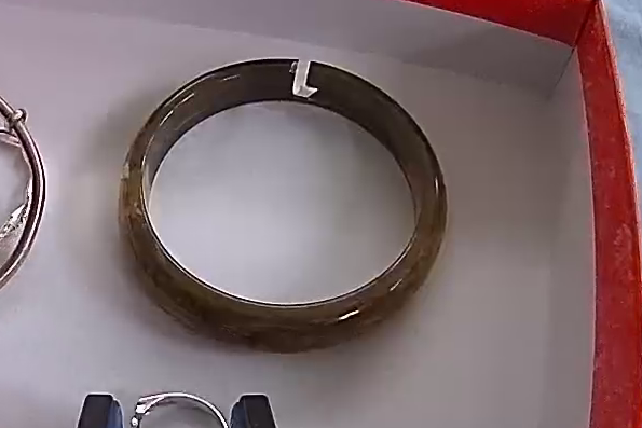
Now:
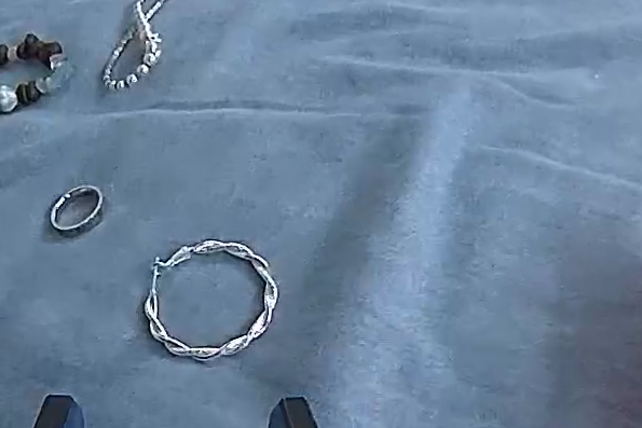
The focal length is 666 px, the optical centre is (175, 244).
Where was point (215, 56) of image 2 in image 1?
out of view
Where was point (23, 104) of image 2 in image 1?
out of view
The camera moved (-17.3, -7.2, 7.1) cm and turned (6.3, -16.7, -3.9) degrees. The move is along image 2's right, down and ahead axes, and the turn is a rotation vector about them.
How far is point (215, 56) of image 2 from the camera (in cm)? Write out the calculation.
Same point in image 1: out of view, so can't triangulate
Depth ≈ 27.0 cm
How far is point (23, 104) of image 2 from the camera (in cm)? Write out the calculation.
Same point in image 1: out of view, so can't triangulate
Depth ≈ 28.6 cm
